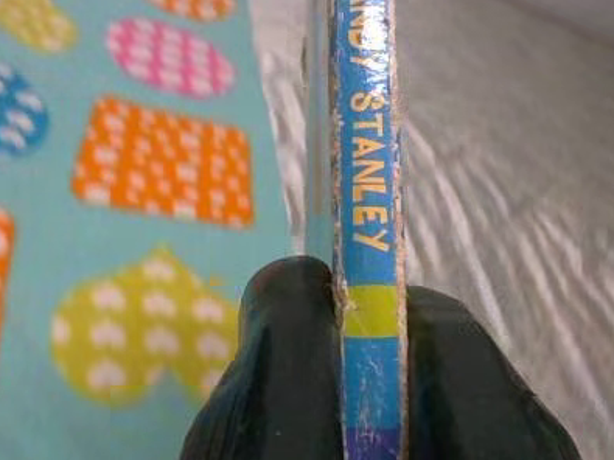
**Question:** Which one is closer up, the spot at (358, 260) or the spot at (212, 353)? Use a full sentence.
**Answer:** In this photo, of the spot at (358, 260) and the spot at (212, 353), the one closer to the camera is the spot at (358, 260).

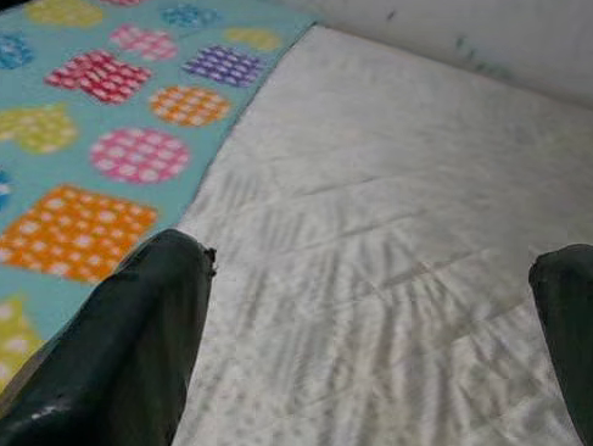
**Question:** Which one is closer up, the spot at (134, 361) or the blanket at (54, 133)? Use a full sentence.
**Answer:** In this photo, of the spot at (134, 361) and the blanket at (54, 133), the one closer to the camera is the spot at (134, 361).

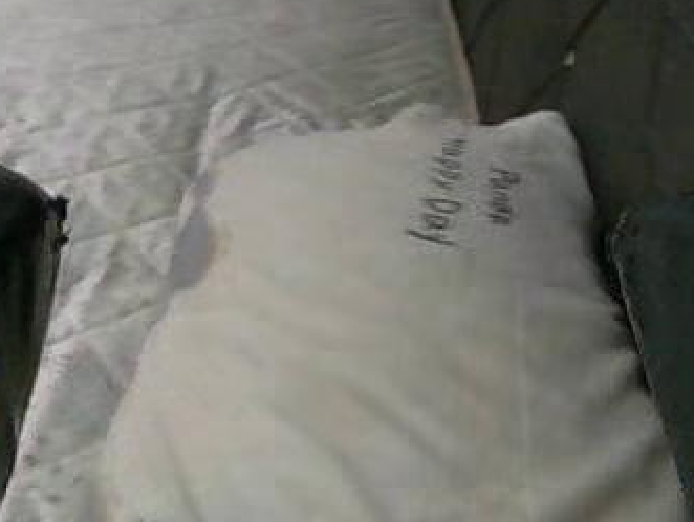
**Question:** Which one is closer up, the pillow at (401, 399) or the spot at (30, 68)? Use a full sentence.
**Answer:** In this photo, of the pillow at (401, 399) and the spot at (30, 68), the one closer to the camera is the pillow at (401, 399).

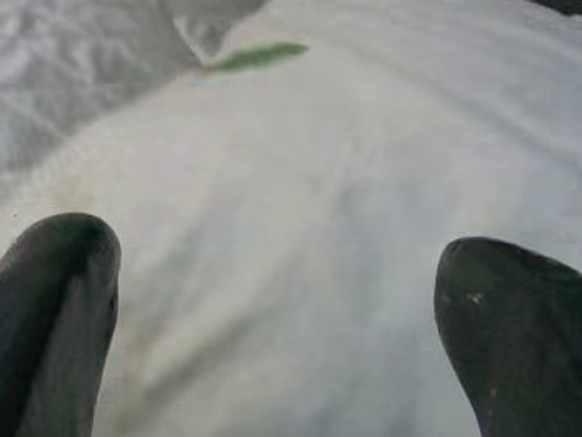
**Question:** Which one is closer up, the spot at (571, 294) or the pillow at (364, 234)? Use a full sentence.
**Answer:** In this photo, of the spot at (571, 294) and the pillow at (364, 234), the one closer to the camera is the spot at (571, 294).

